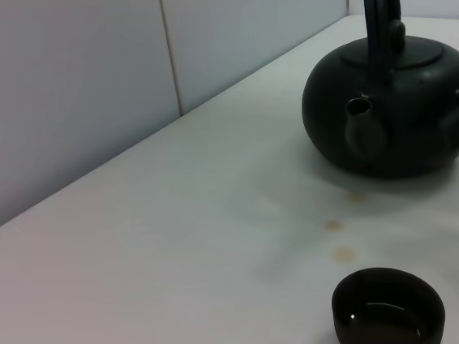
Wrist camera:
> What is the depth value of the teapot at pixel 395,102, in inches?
About 13.0 inches.
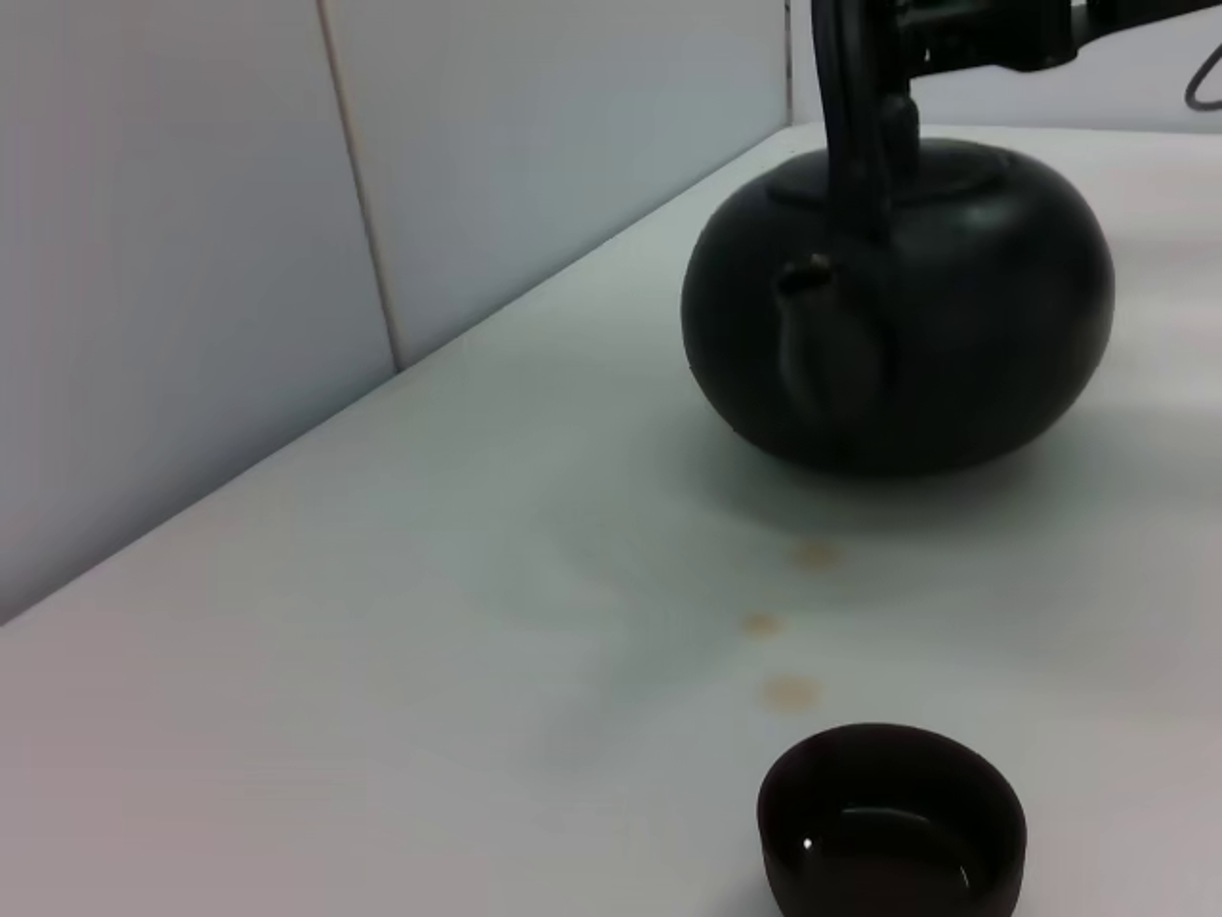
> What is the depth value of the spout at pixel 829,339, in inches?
About 12.7 inches.
